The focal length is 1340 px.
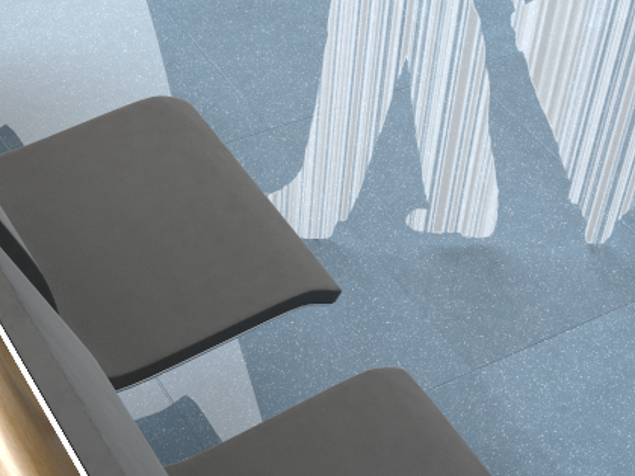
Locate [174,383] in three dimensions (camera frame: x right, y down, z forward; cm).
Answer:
(-24, 25, 227)

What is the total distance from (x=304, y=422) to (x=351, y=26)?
778mm

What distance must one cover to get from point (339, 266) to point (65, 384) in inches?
56.0

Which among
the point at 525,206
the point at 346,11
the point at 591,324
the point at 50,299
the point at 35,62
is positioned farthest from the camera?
the point at 35,62

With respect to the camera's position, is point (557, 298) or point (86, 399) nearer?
point (86, 399)

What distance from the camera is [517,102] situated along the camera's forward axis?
2.90 m

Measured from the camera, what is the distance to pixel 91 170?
6.74 feet

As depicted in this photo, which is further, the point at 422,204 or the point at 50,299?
the point at 422,204

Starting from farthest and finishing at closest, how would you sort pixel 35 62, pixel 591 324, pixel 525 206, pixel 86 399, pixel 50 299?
pixel 35 62 > pixel 525 206 > pixel 591 324 > pixel 50 299 > pixel 86 399

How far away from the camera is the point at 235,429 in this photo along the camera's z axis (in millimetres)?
2205

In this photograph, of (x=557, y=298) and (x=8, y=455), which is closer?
(x=8, y=455)

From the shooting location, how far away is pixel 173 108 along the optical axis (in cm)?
216

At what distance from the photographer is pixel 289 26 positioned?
3.05 meters

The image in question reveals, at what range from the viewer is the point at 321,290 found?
6.20ft

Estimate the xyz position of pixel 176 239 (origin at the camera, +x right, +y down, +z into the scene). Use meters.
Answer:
(-0.20, 0.00, 1.95)

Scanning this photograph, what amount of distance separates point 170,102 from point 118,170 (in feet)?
0.58

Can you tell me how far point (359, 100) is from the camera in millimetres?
2329

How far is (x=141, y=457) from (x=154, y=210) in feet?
2.63

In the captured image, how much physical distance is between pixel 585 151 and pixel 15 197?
3.36 ft

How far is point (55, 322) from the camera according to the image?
1.31 meters

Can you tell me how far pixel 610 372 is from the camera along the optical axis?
2.35 metres

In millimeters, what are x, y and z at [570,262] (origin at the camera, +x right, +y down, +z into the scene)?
(485, 46, 2548)

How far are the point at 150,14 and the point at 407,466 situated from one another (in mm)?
1666
